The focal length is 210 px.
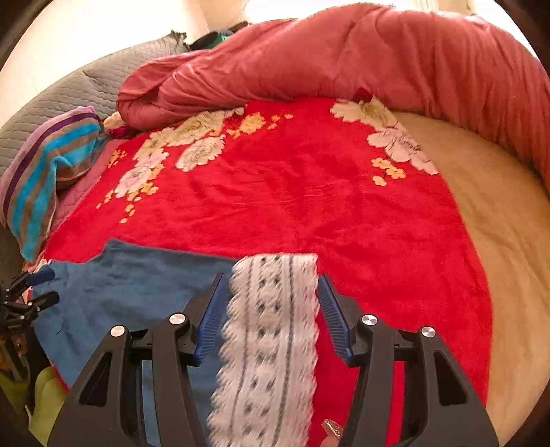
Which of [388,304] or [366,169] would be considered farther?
[366,169]

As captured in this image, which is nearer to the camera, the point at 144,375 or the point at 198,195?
the point at 144,375

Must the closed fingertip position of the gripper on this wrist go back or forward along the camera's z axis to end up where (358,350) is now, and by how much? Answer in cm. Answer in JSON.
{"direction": "back", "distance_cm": 6.6}

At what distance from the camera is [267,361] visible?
0.120m

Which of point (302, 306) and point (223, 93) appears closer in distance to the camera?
point (302, 306)

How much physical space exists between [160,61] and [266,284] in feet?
3.027

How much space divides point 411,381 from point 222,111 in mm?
607

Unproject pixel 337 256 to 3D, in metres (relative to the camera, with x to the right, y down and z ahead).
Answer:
(0.055, 0.026, 0.175)

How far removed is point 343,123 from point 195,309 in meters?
0.359

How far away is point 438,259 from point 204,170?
0.351 metres

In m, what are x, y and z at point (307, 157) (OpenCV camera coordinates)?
(0.048, -0.097, 0.285)

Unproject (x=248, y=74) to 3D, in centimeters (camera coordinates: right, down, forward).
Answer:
(-6.2, -37.5, 41.8)

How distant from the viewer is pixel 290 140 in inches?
13.03

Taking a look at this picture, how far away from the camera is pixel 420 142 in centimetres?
27.0

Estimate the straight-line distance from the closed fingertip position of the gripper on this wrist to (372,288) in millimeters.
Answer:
77

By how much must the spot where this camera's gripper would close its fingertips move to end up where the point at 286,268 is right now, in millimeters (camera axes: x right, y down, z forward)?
(8, -5, 25)

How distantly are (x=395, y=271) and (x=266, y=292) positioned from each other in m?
0.103

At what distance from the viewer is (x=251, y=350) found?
13.0 centimetres

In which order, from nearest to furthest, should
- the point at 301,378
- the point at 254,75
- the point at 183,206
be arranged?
the point at 301,378, the point at 183,206, the point at 254,75

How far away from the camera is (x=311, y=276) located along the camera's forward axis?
0.483 feet

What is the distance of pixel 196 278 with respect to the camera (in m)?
0.186

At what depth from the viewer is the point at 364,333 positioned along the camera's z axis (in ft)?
0.229

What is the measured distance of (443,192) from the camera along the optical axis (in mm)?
186

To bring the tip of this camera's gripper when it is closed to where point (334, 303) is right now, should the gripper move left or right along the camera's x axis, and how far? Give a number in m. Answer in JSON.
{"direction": "right", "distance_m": 0.027}

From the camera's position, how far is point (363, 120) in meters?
0.323

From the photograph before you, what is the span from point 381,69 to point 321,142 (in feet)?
0.886

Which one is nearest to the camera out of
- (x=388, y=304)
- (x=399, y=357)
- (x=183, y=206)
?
(x=399, y=357)
